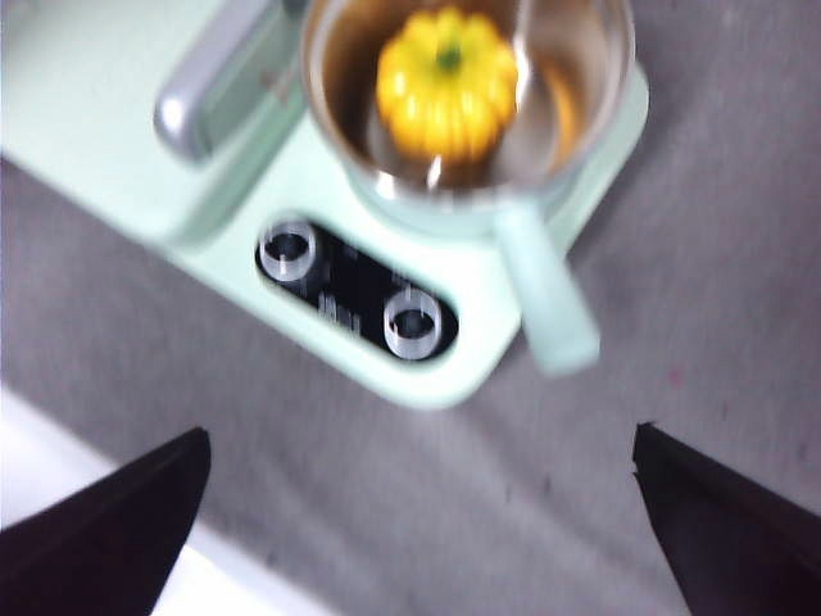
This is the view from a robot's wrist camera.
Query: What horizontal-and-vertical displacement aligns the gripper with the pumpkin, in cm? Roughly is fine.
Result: Go 1 centimeter to the right and 7 centimeters up.
